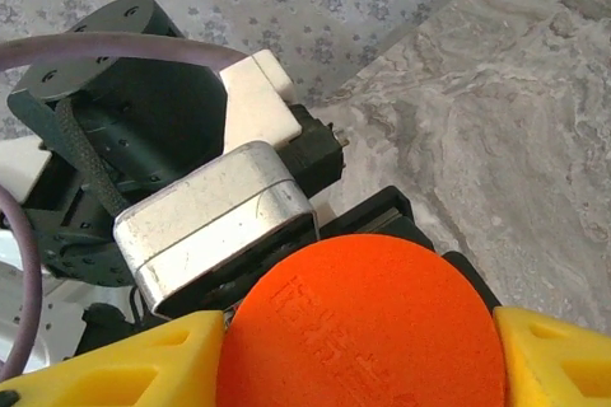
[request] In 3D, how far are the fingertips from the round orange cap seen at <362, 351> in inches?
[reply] 0.6 in.
